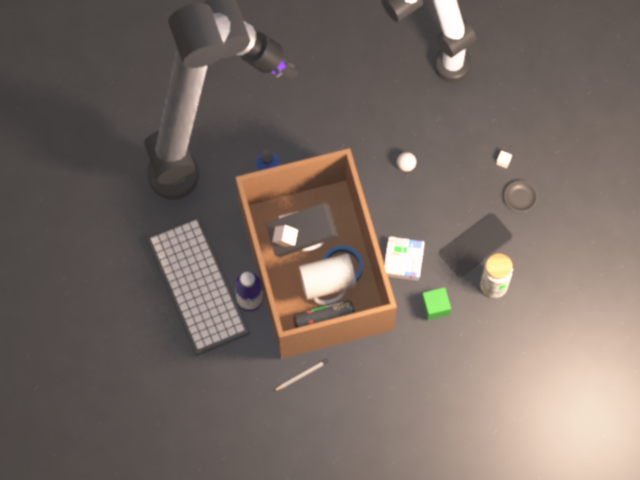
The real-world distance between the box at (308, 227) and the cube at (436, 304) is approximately 0.33 meters.
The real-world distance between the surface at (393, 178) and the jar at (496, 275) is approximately 0.38 meters.
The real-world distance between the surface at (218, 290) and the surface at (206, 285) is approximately 0.03 meters.
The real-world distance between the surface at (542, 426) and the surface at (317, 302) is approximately 0.57 meters.
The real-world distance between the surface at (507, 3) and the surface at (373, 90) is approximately 0.39 meters.
